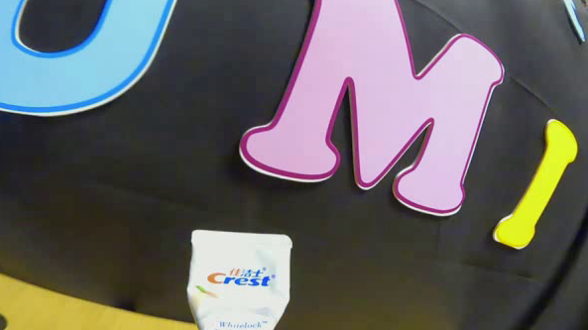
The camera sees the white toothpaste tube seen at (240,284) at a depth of 12.4 cm.
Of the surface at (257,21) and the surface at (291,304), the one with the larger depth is the surface at (291,304).
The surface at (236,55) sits 30.5 cm from the camera.
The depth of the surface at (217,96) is 31.0 cm.
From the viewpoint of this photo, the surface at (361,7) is 32.4 cm away.
